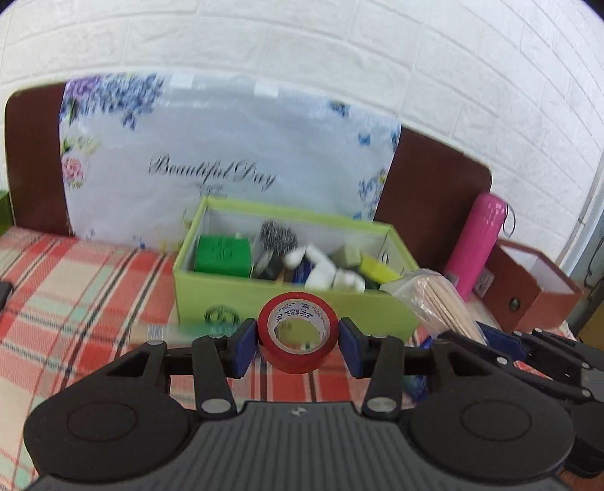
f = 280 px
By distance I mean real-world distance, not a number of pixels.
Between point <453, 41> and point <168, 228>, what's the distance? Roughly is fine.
~0.52 metres
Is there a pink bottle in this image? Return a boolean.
true
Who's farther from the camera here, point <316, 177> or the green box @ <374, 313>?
point <316, 177>
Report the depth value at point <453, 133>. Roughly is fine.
~0.37 metres
